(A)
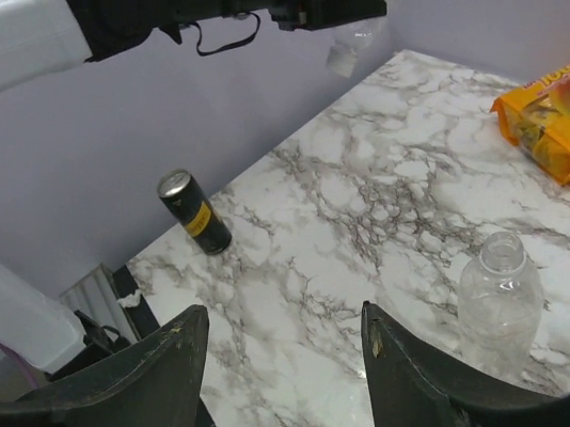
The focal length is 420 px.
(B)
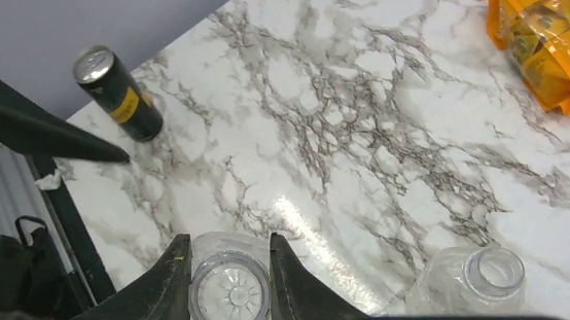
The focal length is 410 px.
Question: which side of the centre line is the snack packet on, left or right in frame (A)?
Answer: Right.

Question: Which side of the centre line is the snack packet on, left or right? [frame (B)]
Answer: Right.

